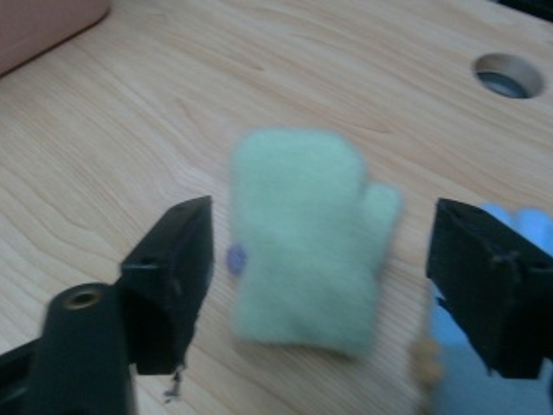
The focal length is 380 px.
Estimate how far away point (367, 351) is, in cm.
16.3
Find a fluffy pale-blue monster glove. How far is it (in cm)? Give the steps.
Position in the image: (313, 217)
Edges: (232, 227), (385, 250)
Apparent size = sqrt((385 - 232)^2 + (250 - 227)^2) = 155 px
True size ≈ 7.3 cm
Distance = focal length * true size / apparent size = 380 * 7.3 / 155 = 17.9 cm
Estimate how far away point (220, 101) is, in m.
0.244
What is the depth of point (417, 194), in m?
0.209
